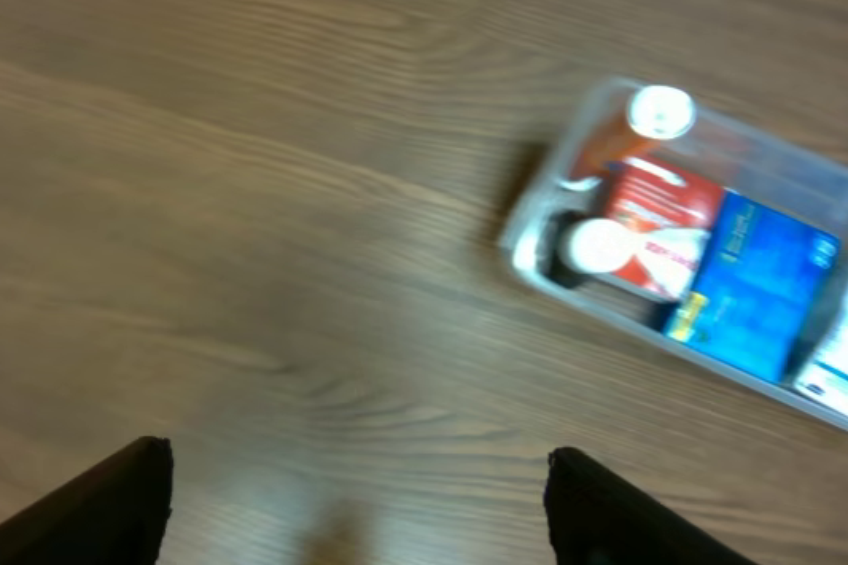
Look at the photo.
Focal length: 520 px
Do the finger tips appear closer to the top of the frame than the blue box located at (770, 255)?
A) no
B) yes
A
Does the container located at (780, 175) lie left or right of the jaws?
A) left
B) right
B
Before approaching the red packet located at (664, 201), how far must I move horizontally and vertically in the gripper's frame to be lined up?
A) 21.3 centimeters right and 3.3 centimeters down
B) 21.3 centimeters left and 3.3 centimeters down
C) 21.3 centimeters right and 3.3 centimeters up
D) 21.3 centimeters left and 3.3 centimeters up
A
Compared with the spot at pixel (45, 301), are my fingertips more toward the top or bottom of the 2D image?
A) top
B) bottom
B
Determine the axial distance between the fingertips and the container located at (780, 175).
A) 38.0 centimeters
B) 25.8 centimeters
B
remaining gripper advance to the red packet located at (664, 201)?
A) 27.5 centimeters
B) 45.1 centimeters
A
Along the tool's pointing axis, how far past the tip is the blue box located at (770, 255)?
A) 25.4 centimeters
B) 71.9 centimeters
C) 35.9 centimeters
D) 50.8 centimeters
A
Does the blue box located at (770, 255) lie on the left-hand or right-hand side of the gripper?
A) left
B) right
B
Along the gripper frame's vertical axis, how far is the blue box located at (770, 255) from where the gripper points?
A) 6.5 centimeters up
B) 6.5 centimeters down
B
